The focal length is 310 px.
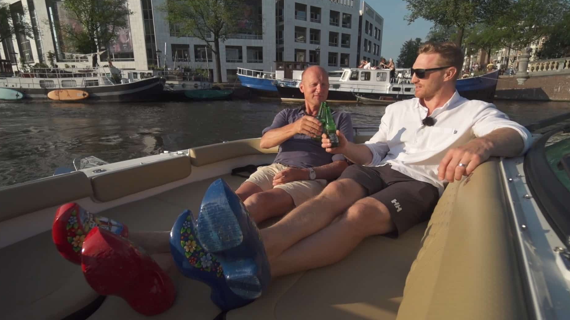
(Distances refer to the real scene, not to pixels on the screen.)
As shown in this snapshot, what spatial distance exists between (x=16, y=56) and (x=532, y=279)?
48610 millimetres

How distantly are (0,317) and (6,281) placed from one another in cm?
23

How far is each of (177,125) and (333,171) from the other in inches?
367

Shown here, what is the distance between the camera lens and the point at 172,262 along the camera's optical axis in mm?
1282

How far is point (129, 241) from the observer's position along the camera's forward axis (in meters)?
1.02

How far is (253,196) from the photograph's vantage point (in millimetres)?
1675

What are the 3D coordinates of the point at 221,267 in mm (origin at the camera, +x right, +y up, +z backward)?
(-215, -367, -1037)

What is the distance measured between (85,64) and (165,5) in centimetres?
713

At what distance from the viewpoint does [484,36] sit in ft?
90.6

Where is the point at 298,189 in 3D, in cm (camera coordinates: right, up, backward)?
(9, -19, -191)

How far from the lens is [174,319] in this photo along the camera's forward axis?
44.4 inches

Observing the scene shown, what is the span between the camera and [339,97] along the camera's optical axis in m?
16.1

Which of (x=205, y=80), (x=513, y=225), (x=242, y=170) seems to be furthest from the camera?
(x=205, y=80)

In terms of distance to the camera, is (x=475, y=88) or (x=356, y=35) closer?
(x=475, y=88)

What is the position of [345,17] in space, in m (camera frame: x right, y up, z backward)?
(7.03, 16.57, -35.70)

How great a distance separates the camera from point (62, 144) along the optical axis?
759 cm

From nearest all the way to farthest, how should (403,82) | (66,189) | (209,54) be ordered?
(66,189)
(403,82)
(209,54)

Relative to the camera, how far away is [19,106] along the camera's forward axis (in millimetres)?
14490

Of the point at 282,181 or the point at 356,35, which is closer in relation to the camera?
the point at 282,181

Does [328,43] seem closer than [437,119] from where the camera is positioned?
No

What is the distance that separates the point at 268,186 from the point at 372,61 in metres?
46.9

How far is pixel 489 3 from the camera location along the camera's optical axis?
17.2 metres

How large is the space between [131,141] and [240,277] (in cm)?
810
